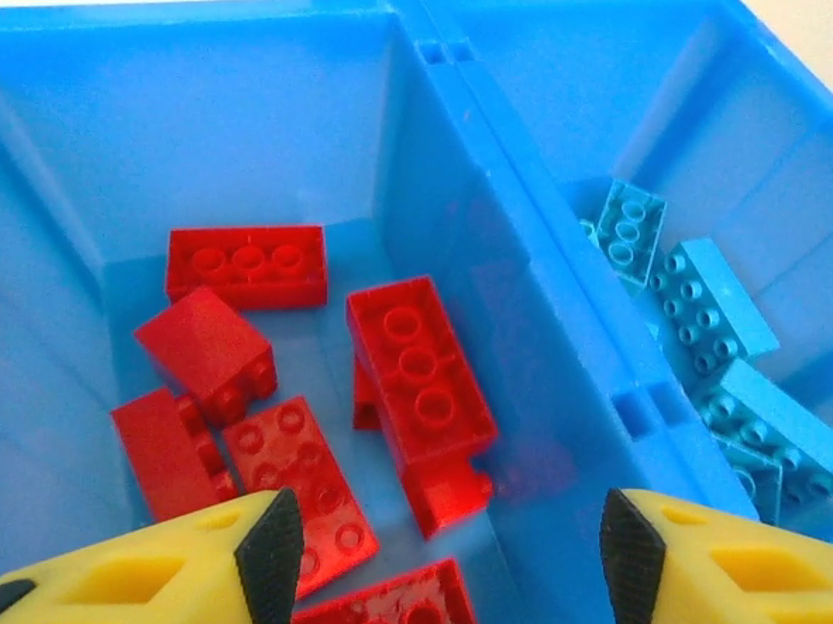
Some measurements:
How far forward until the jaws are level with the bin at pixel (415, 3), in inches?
6.3 inches.
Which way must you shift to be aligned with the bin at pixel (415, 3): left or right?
Left, no doubt.
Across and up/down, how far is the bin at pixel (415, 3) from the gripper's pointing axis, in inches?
Move 0.5 inches to the left and 3.4 inches up.
